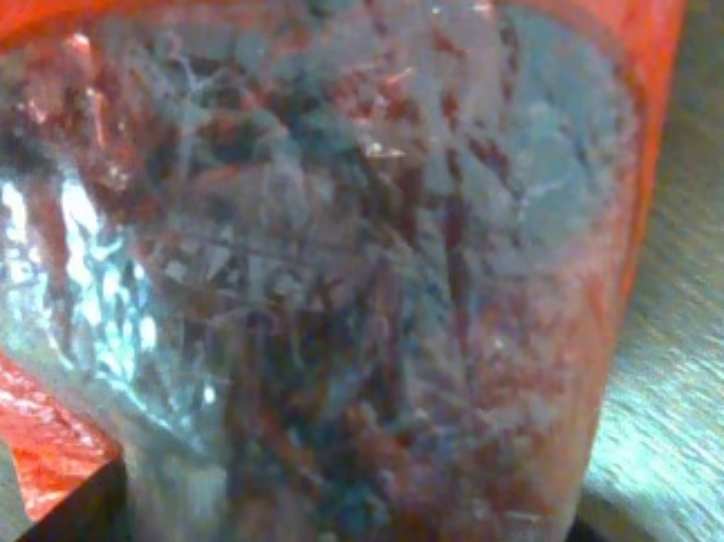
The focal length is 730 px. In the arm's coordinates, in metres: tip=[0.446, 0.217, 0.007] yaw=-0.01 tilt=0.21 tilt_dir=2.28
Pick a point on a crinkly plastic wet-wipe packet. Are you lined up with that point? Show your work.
Crinkly plastic wet-wipe packet: at (193, 137)
Going straight down, the gripper lands at: (321, 447)
Error right in the image ≈ -0.008 m
Error up in the image ≈ 0.050 m
Image right, in the arm's axes = (cos(yaw), sin(yaw)) = (cos(-0.01), sin(-0.01)) = (1.000, -0.010)
Image up, in the arm's axes = (-sin(yaw), cos(yaw)) = (0.010, 1.000)
Move = error right · image right + error up · image up = -0.008 · (1.000, -0.010) + 0.050 · (0.010, 1.000) = (-0.007, 0.050) m
Goal = tip + move = (0.446, 0.217) + (-0.007, 0.050) = (0.439, 0.267) m
Distance to move = √((-0.007)² + 0.050²) = 0.050 m
Lined up (within 0.02 m)? 0.050 ≥ 0.02, so no
